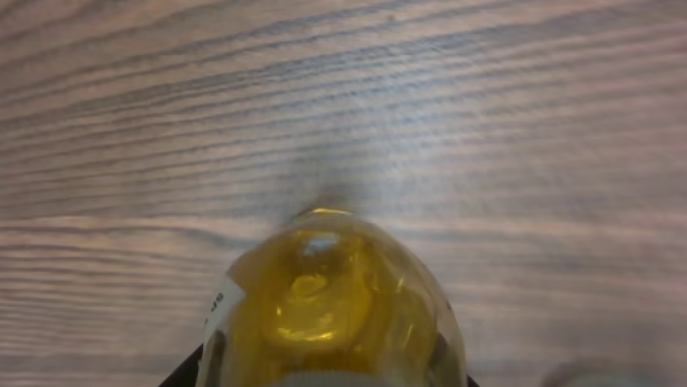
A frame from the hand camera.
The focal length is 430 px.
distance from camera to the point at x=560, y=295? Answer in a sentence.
The camera is 0.220 m from the point at x=560, y=295.

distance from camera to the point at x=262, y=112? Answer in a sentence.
The camera is 0.219 m from the point at x=262, y=112.

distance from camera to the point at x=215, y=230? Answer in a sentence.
The camera is 0.217 m from the point at x=215, y=230.

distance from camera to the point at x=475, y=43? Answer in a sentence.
The camera is 0.222 m from the point at x=475, y=43.

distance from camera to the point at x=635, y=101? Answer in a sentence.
The camera is 0.223 m from the point at x=635, y=101.

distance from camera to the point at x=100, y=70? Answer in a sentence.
The camera is 0.218 m from the point at x=100, y=70.

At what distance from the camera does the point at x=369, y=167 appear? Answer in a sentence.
It's 0.219 m away.

